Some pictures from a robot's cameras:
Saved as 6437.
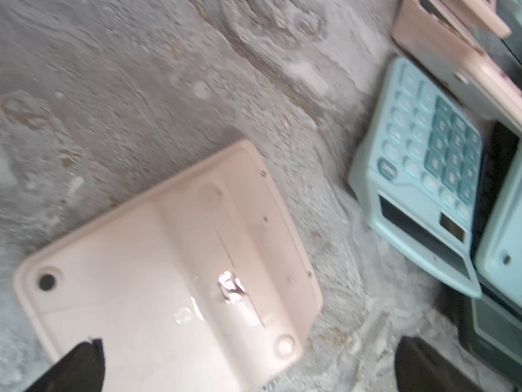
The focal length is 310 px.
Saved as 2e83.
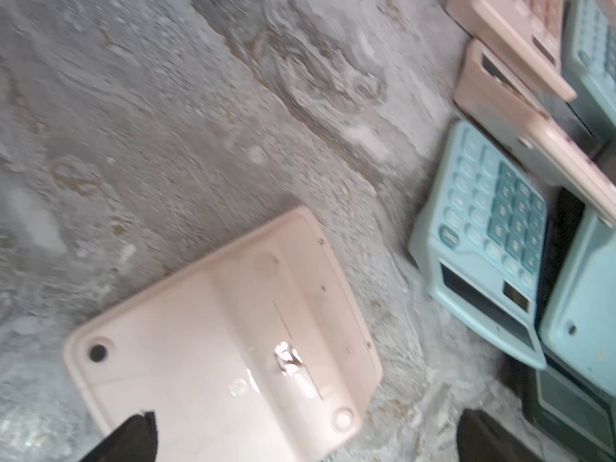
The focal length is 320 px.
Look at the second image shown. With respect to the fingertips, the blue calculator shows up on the right side of the frame.
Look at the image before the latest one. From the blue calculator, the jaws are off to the left as seen in the photo.
